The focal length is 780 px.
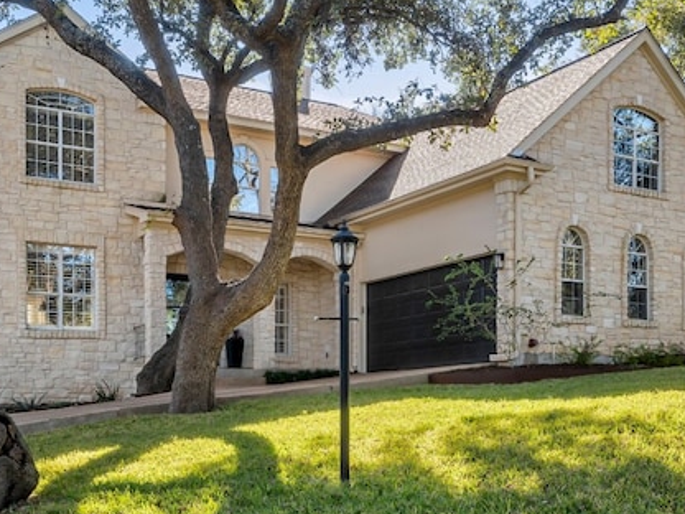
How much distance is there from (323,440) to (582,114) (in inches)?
445

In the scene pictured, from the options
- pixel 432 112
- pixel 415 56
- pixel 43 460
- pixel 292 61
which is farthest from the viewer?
pixel 415 56

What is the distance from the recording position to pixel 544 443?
6241mm

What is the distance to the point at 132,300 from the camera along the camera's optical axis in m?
16.3

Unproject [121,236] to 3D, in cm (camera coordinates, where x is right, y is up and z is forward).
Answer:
(-471, 44, 1640)

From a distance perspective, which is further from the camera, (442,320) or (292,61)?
(442,320)

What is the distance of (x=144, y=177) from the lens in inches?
664

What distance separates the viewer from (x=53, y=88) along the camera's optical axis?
16.1 metres

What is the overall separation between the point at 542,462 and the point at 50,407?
38.2ft

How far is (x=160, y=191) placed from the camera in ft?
55.6

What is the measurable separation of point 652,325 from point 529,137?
4.91m

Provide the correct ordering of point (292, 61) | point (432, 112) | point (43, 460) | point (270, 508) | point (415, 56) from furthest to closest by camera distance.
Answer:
point (415, 56), point (432, 112), point (292, 61), point (43, 460), point (270, 508)

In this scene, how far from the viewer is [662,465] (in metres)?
5.58

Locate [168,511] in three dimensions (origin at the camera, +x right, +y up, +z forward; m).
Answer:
(-1.17, -1.71, 5.14)

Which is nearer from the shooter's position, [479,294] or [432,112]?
[432,112]

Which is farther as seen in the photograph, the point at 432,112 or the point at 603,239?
the point at 603,239

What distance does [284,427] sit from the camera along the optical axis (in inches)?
326

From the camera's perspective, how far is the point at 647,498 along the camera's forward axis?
5.04 metres

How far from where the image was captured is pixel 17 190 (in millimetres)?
15436

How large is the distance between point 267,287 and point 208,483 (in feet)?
15.5

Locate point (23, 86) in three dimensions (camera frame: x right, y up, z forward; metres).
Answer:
(-6.49, 3.47, 15.76)

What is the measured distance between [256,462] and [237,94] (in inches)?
596

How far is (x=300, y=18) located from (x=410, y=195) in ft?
24.4
